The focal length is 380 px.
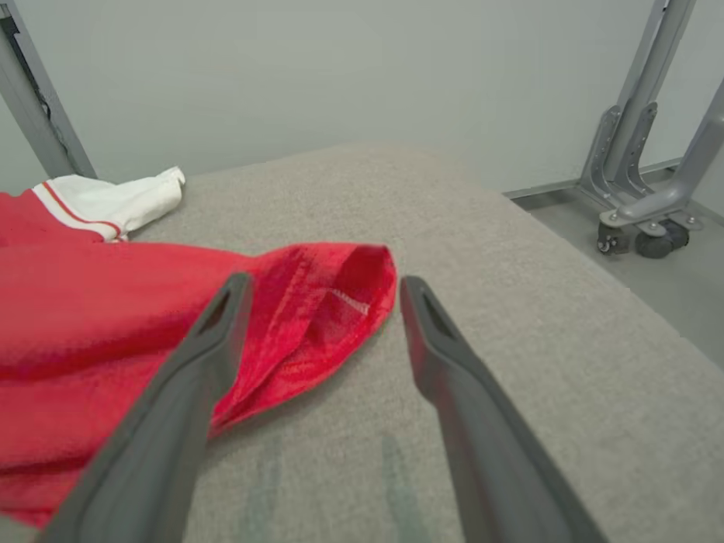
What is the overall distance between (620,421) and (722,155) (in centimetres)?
81.4

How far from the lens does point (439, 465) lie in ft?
0.510

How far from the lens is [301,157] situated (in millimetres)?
372

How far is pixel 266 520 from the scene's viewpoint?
0.443 feet

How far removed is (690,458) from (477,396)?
155mm

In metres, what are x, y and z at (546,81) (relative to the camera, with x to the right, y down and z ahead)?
(0.339, -0.352, 0.714)

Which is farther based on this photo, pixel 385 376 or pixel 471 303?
pixel 471 303

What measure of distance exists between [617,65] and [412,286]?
88.5 cm

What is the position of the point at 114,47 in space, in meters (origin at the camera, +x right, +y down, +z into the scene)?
(-0.335, -0.305, 0.474)

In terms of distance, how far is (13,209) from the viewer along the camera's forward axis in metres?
0.248

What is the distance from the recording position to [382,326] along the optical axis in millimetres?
202

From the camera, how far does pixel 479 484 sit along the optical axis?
0.064 m

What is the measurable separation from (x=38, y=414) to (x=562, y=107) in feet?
2.933

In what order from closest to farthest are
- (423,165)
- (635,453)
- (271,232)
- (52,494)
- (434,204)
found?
(52,494)
(635,453)
(271,232)
(434,204)
(423,165)

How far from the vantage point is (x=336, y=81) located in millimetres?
598

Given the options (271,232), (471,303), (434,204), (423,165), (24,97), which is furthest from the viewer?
(24,97)

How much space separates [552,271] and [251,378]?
0.652 feet

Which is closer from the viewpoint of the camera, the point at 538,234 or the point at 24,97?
the point at 538,234

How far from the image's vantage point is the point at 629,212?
0.778 m

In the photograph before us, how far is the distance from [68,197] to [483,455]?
1.142 feet

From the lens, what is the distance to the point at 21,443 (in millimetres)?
119

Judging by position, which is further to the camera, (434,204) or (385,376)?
(434,204)

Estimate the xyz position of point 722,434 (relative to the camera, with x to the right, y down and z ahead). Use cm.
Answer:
(15.8, 7.2, 17.2)
